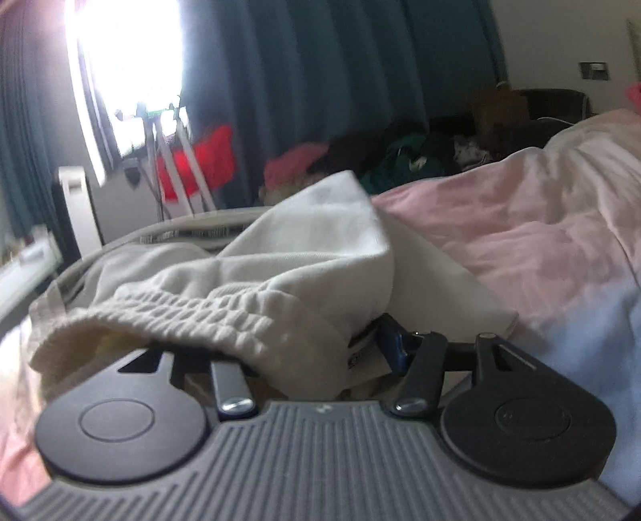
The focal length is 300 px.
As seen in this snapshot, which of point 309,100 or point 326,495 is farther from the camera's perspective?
point 309,100

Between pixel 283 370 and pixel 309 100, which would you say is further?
pixel 309 100

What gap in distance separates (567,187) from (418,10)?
4.363 feet

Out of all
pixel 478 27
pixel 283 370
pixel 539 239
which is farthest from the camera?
pixel 478 27

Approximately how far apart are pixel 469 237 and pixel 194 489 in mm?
309

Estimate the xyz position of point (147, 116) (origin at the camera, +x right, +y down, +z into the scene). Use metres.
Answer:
(-0.535, -0.400, 0.706)

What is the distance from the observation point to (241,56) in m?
1.145

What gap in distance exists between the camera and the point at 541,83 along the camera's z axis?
1.074 m

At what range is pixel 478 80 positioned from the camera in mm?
1194

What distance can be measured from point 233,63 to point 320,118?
0.503 metres

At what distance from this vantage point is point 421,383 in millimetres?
66

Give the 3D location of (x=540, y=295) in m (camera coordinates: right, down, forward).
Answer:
(0.178, 0.037, 0.200)

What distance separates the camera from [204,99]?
3.968ft

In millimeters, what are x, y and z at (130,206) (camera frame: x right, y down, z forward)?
(-1159, -261, 1468)

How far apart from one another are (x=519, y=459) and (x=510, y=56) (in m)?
1.803

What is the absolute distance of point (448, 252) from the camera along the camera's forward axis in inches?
10.66

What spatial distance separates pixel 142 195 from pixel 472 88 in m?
1.877

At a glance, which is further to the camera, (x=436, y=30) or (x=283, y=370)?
(x=436, y=30)

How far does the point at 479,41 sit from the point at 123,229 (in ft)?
7.389

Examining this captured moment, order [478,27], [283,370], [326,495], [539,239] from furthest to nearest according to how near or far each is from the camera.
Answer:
[478,27]
[539,239]
[283,370]
[326,495]

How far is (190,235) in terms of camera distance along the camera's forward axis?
0.254m

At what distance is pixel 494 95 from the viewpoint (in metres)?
1.079

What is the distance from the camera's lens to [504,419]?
46mm
